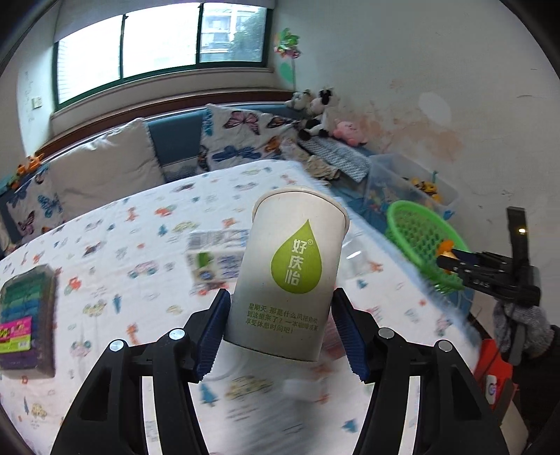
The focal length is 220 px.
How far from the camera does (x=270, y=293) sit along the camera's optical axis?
0.095 m

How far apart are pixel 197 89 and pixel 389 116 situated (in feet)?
4.826

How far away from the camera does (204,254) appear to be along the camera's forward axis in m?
0.246

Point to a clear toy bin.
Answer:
(413,182)

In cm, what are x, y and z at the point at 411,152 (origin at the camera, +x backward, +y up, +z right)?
(-92.6, 45.5, 70.4)

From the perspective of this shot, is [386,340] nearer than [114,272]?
Yes

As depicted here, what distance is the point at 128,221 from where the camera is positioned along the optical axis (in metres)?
0.363

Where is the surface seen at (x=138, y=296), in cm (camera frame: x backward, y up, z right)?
(-25.2, -8.4, -20.0)

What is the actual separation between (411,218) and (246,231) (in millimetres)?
450

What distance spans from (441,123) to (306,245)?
112.4 centimetres

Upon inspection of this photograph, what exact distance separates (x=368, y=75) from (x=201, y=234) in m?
1.311

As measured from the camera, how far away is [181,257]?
31.4 cm

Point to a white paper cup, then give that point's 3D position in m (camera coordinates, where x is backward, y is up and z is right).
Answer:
[291, 266], at (-0.096, -0.013, 0.005)

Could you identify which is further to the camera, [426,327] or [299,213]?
[426,327]

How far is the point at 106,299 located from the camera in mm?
238

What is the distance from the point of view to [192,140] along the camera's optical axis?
102.3 centimetres

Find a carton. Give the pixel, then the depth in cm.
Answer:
(214, 259), 25.4 cm

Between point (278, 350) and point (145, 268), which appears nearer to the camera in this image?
point (278, 350)

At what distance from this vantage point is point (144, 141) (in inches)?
33.26

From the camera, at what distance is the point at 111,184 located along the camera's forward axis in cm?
76.6

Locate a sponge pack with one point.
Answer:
(28,315)

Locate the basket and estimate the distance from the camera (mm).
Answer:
(420, 238), 517 mm

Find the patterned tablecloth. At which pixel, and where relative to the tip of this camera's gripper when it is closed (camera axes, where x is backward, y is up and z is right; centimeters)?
(140, 252), offset (-17.9, 1.1, -23.4)
